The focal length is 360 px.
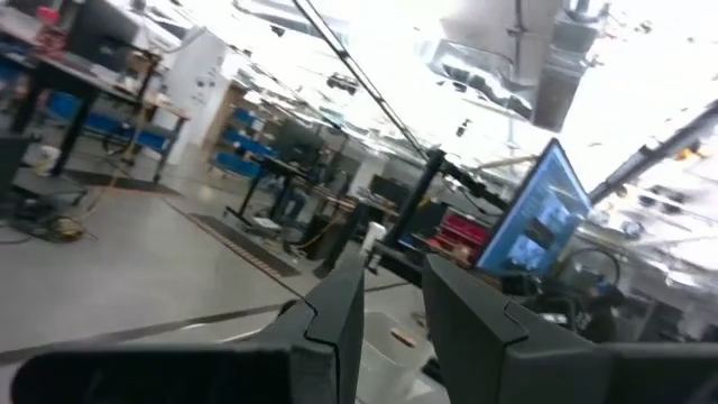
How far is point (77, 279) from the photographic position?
1921 mm

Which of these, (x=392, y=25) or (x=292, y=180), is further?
(x=292, y=180)

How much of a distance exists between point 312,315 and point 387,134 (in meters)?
5.127

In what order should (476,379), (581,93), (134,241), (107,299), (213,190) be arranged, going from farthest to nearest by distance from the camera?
(213,190) > (581,93) > (134,241) > (107,299) > (476,379)

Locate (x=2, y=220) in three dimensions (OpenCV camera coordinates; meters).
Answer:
(-2.103, 0.088, 2.106)

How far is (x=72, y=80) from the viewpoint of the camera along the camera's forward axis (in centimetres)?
250.9

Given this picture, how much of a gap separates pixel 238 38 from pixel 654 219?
5.802 metres

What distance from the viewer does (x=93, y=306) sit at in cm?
177.5

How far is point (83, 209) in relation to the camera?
2.705 metres

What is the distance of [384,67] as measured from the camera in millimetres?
4796

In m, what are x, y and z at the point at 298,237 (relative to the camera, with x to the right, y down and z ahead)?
(-0.807, 0.406, 4.637)

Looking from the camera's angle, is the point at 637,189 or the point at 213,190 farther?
the point at 213,190

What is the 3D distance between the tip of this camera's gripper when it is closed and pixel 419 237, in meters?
1.236

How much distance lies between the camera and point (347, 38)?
14.873ft

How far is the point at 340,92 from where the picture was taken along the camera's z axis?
5.149 m

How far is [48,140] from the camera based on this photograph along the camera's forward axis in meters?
2.992

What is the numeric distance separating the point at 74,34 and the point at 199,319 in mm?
2011

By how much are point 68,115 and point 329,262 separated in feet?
9.220

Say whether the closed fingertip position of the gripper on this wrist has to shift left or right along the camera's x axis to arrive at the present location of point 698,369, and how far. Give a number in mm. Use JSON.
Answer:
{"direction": "right", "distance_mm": 23}

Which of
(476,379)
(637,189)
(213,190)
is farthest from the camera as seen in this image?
(213,190)

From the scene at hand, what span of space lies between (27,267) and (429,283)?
2446 mm

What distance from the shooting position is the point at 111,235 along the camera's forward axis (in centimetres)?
257.9

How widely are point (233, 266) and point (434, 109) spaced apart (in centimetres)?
332.7

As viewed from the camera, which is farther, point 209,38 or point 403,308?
point 209,38

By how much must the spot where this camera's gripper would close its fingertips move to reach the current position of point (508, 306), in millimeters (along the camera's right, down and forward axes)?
(19, 1, -39)

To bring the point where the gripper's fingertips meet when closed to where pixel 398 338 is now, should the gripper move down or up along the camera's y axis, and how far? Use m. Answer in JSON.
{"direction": "down", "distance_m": 0.245}

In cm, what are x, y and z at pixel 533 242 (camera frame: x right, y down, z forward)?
(53.9, 11.8, 114.1)
